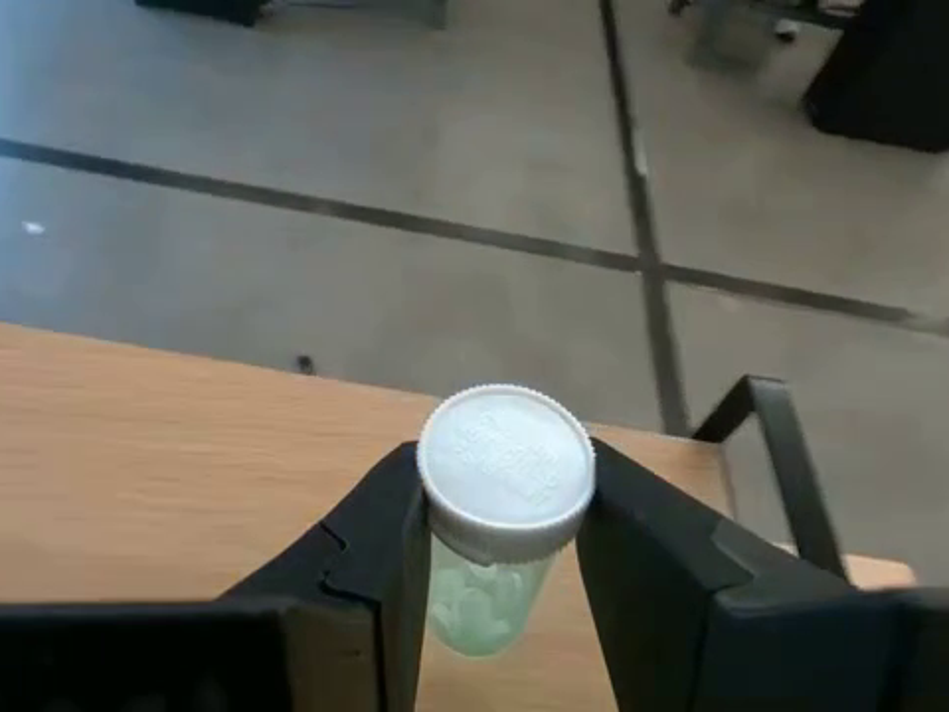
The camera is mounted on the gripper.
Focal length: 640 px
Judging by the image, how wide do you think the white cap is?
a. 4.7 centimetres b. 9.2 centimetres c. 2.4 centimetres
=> c
